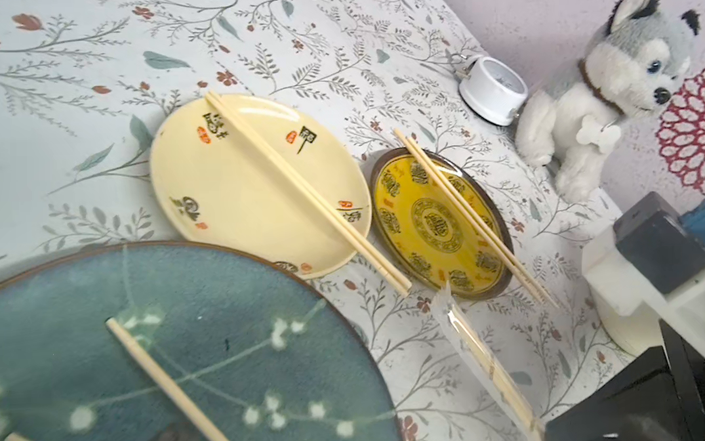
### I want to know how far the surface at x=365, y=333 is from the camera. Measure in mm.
291 millimetres

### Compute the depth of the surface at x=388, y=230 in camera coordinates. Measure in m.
0.339 metres

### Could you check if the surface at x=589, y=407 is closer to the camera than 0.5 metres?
yes

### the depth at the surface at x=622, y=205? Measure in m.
0.629 metres

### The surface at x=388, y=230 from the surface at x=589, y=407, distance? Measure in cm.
17.4 centimetres

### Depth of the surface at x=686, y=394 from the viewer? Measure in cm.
18.9 centimetres

